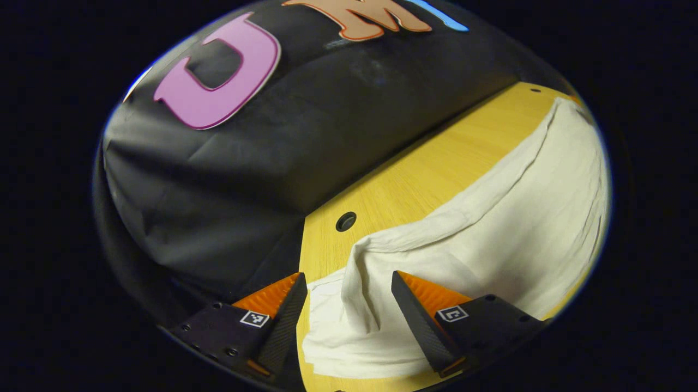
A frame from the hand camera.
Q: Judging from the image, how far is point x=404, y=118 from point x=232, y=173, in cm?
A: 40.4 centimetres
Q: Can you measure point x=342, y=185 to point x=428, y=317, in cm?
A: 38.3 centimetres
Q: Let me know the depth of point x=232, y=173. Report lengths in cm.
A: 31.4 centimetres
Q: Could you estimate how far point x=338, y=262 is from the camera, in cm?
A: 27.5 centimetres
